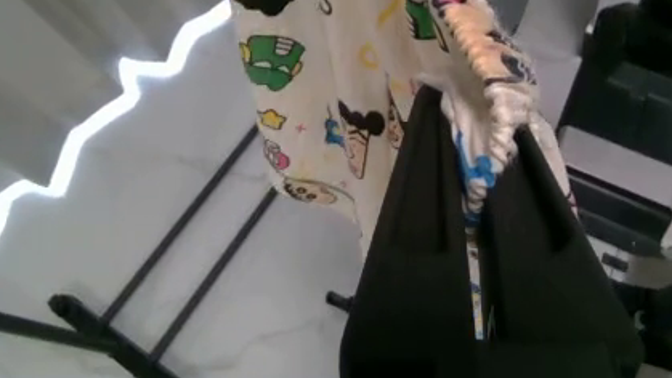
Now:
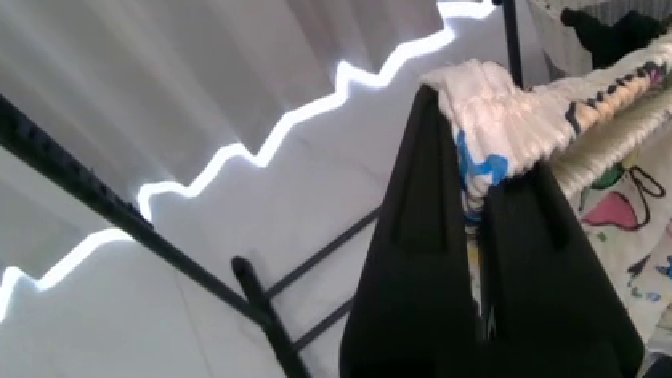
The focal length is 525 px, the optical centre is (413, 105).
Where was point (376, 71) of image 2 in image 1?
[163, 58]
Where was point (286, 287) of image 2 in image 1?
[124, 304]
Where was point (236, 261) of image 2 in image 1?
[56, 301]
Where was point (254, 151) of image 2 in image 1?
[44, 182]
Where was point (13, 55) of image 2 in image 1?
out of view
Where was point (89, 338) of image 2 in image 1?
out of view
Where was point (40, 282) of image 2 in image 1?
out of view
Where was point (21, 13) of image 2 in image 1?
out of view
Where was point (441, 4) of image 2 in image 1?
out of view
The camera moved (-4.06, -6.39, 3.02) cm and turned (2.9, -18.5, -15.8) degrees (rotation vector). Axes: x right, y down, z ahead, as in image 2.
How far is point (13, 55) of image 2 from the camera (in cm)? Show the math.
Same point in image 1: out of view, so can't triangulate
Depth by eye ≈ 98.2 cm
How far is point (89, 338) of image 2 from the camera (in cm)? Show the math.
Same point in image 1: out of view, so can't triangulate
Depth by eye ≈ 115.3 cm
